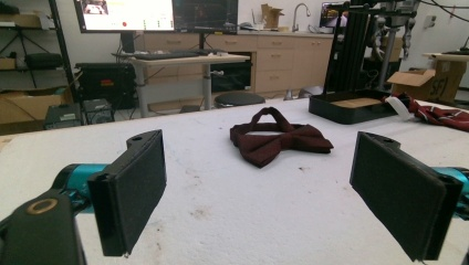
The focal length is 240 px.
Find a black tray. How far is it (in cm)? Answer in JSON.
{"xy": [344, 115], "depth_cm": 40.5}
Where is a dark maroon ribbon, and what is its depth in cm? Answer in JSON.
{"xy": [302, 137], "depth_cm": 30.8}
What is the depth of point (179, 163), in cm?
27.2
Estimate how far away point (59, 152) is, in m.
0.292
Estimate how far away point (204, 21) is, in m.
1.850
